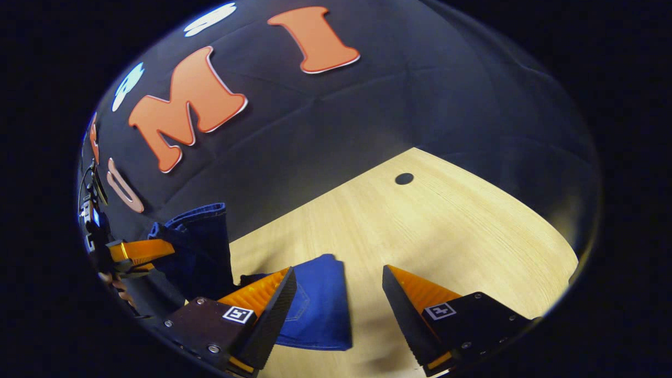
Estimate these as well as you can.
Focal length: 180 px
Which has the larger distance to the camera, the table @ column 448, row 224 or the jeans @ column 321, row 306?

the table

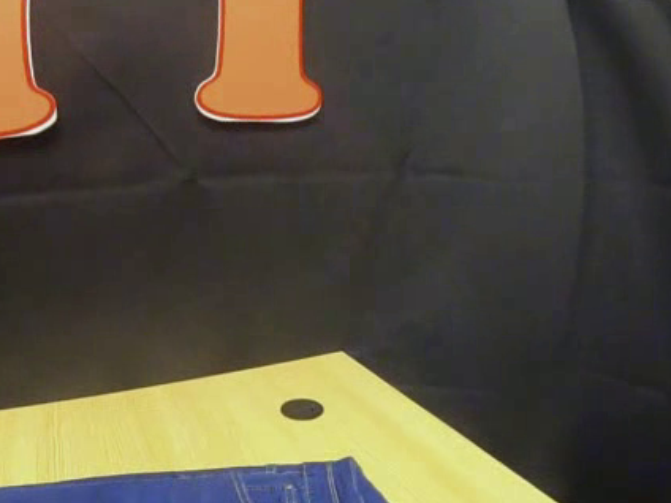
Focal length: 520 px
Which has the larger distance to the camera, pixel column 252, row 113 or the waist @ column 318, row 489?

pixel column 252, row 113

